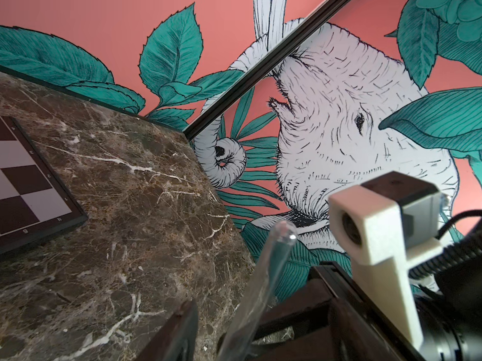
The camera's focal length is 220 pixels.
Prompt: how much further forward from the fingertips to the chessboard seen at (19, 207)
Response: about 122 mm

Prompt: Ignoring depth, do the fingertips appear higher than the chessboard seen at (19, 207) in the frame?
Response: no

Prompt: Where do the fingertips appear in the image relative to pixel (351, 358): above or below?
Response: above

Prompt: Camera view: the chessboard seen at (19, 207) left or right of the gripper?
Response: left

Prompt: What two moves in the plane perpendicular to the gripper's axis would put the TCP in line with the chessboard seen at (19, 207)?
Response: left by 243 mm; down by 28 mm

